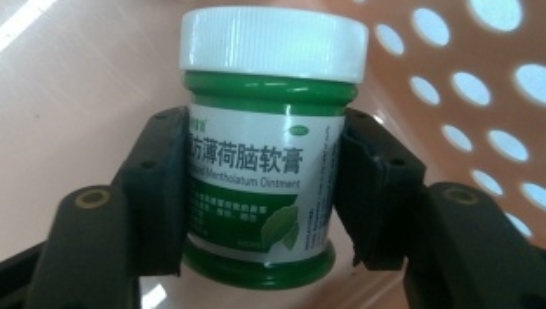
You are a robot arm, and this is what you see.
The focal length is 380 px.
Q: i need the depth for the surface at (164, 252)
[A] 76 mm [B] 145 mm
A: [A]
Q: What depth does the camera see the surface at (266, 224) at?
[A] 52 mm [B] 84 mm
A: [B]
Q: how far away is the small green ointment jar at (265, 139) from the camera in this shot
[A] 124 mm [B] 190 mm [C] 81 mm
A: [C]
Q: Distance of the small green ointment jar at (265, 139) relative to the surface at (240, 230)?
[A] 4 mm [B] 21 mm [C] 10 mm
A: [B]
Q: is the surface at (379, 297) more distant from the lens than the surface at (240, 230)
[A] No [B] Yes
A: [B]
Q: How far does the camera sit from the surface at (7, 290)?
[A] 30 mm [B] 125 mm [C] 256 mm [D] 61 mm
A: [D]
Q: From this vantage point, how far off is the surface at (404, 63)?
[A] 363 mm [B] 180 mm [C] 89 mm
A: [C]
